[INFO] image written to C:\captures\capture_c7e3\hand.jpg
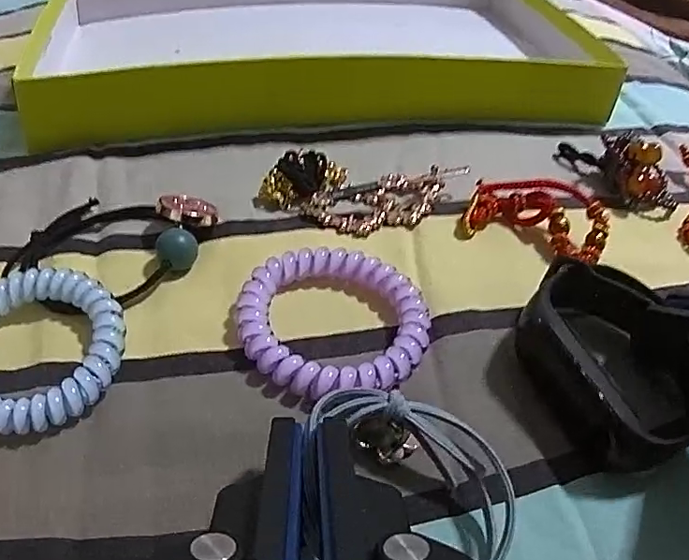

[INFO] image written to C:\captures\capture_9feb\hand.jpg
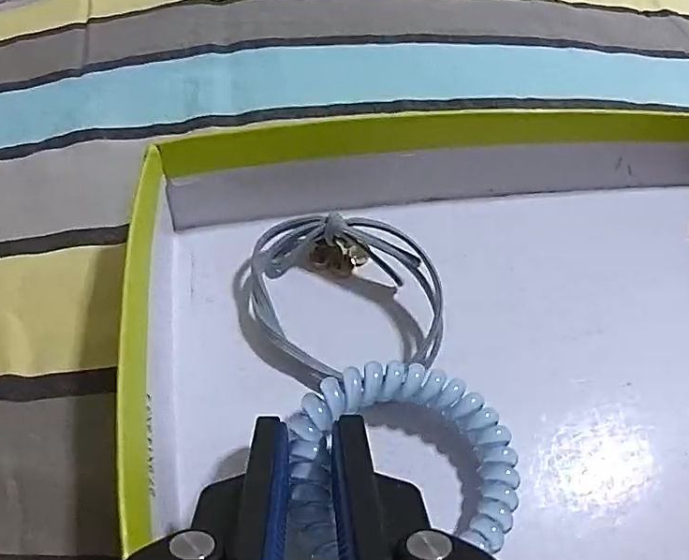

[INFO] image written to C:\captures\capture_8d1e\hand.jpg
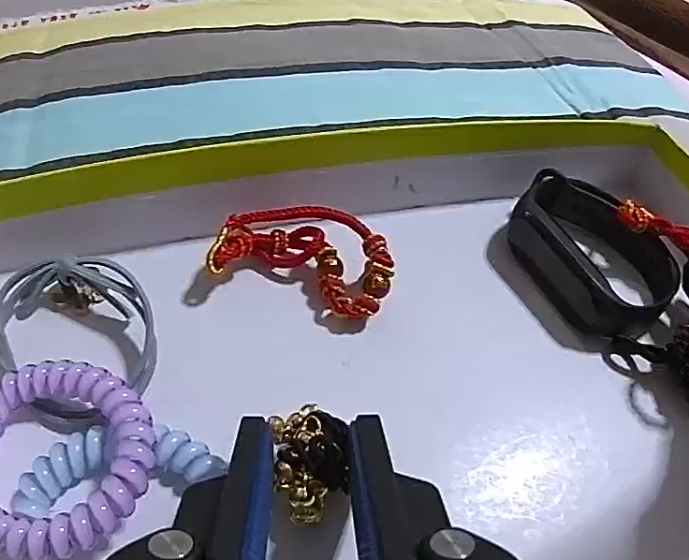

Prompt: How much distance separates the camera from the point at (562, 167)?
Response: about 21.1 centimetres

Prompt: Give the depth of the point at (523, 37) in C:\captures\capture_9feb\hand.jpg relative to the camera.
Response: about 26.3 centimetres

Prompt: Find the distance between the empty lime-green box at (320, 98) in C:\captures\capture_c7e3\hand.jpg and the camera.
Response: about 22.3 centimetres

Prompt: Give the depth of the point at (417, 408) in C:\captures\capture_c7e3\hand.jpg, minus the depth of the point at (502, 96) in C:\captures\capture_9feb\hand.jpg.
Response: -8.6 centimetres

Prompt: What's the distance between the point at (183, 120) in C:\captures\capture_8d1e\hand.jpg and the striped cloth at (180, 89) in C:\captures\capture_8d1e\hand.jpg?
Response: about 2.5 centimetres

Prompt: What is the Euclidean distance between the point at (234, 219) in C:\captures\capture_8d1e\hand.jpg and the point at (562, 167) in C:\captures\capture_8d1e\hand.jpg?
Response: about 12.9 centimetres

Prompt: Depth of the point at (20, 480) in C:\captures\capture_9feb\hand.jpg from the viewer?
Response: about 12.1 centimetres

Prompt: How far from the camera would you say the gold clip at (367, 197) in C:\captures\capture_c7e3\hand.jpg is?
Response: about 20.4 centimetres

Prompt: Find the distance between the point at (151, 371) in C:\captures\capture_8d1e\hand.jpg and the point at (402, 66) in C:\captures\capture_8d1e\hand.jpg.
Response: about 20.6 centimetres

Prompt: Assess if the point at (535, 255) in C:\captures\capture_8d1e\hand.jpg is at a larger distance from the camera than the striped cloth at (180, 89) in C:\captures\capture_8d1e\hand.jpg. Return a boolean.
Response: false

